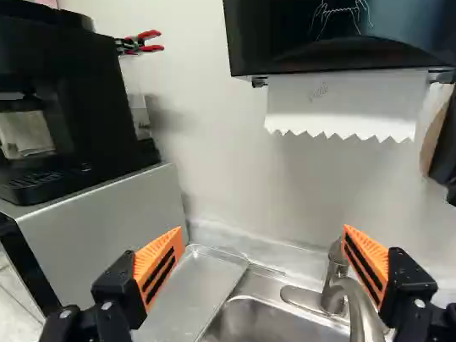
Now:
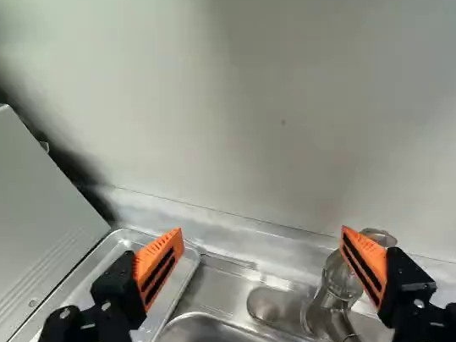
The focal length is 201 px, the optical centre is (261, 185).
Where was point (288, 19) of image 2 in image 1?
[311, 140]
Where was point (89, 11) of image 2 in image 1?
[228, 129]
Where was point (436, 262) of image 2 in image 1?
hidden
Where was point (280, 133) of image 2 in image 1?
[306, 183]
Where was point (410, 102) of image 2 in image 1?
[362, 171]
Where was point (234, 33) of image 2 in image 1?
[289, 143]
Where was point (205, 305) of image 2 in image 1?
[251, 293]
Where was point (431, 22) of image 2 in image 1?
[363, 144]
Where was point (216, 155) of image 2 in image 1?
[270, 194]
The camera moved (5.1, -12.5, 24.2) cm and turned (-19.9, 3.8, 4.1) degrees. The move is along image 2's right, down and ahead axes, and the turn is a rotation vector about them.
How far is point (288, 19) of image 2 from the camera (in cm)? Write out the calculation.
Match in image 1: (311, 140)
Lens distortion: small
Without the rotation = (311, 140) rotated by (19.9, -3.8, -4.1) degrees = (297, 55)
Shift in y = 55 - 19 = 36 px
Pixels from centre = 55 - 185 = -130 px
Depth = (focal length * move down - pixels from centre * move ahead) / shift = (201 * (-12.5) - (-130) * 24.2) / 36 = (-2512.5 - (-3146)) / 36 = 633.5 / 36 = 17.6 cm
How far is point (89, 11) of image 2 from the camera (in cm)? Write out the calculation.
Match in image 1: (228, 129)
Lens distortion: too large to triangulate
Depth ≈ 21.3 cm
